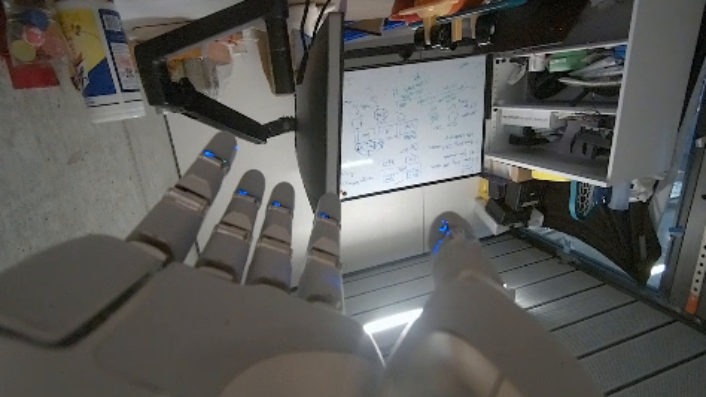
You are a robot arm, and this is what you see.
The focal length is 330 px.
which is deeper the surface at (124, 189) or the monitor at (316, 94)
The surface at (124, 189)
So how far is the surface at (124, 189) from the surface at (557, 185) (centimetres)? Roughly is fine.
232 centimetres
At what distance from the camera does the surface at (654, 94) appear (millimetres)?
1521 millimetres
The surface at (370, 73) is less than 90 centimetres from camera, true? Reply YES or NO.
NO
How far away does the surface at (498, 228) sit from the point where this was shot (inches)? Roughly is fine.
100 inches
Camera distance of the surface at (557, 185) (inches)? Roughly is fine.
84 inches
